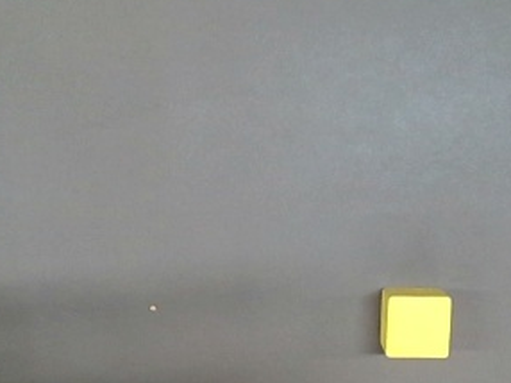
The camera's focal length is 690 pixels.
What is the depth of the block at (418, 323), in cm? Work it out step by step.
Actual size ≈ 5.6 cm
Edge pixels: (379, 323), (451, 323)
Size in pixels = 451 - 379 = 72 px
Distance = focal length × actual size / size in pixels = 690 × 5.6 / 72 = 53.7 cm
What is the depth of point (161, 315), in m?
0.597
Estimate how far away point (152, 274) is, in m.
0.592
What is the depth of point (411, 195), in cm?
57.3
